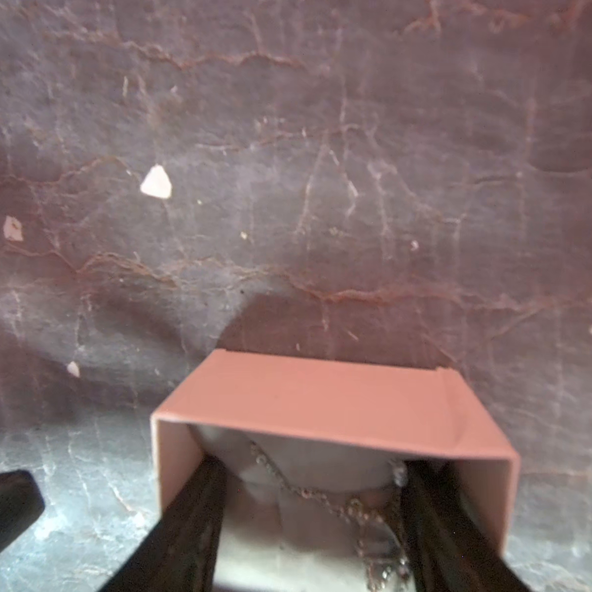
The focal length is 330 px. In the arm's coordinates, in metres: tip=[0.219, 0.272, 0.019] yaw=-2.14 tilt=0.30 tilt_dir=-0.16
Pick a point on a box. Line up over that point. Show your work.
Box: at (413, 412)
Going straight down, the gripper lands at: (313, 454)
Error right in the image ≈ 0.025 m
Error up in the image ≈ 0.028 m
Image right, in the arm's axes = (cos(yaw), sin(yaw)) = (cos(-2.14), sin(-2.14)) = (-0.539, -0.842)
Image up, in the arm's axes = (-sin(yaw), cos(yaw)) = (0.842, -0.539)
Move = error right × image right + error up × image up = 0.025 × (-0.539, -0.842) + 0.028 × (0.842, -0.539) = (0.010, -0.036) m
Target = tip + move = (0.219, 0.272) + (0.010, -0.036) = (0.229, 0.236) m
Length of the move = √(0.010² + (-0.036)²) = 0.037 m
Lined up already (within 0.02 m)? 0.037 ≥ 0.02, so no
